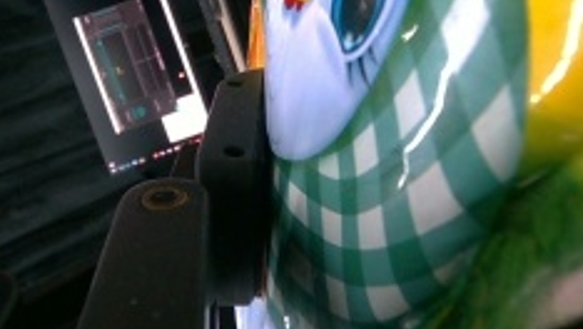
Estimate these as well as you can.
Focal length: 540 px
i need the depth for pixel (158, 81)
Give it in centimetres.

Looks like 176.6 cm.

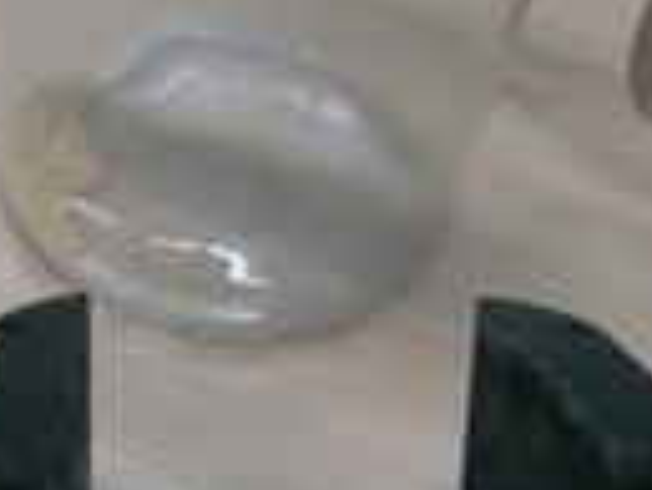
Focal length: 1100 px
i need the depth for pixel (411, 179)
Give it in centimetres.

Looks like 16.4 cm.

